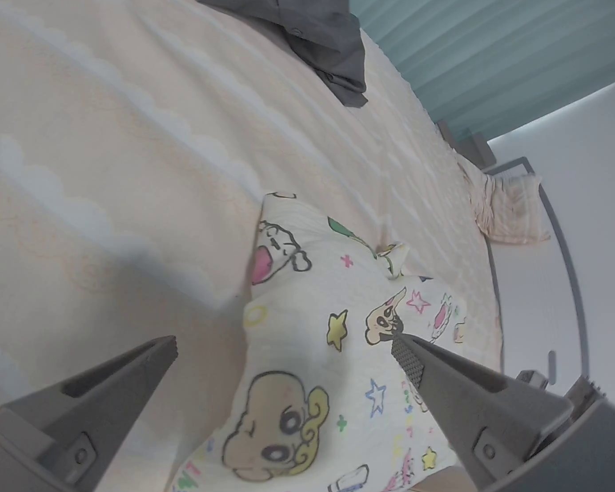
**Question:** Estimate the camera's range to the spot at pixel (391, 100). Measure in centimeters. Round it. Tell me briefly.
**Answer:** The spot at pixel (391, 100) sits 50 cm from the camera.

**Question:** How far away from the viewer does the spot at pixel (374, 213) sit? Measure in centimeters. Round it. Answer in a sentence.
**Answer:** The z-distance from the camera to the spot at pixel (374, 213) is 25 cm.

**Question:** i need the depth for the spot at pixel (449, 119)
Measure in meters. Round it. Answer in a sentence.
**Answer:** From the viewpoint of this photo, the spot at pixel (449, 119) is 1.43 m away.

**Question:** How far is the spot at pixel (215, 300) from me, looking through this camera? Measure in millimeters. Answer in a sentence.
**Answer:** The spot at pixel (215, 300) is at a depth of 111 mm.

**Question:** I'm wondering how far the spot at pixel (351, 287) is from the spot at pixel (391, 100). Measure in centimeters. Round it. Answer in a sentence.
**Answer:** In the real scene, the spot at pixel (391, 100) and the spot at pixel (351, 287) are separated by 56 cm, point to point.

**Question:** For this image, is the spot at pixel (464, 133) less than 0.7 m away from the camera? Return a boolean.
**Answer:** False

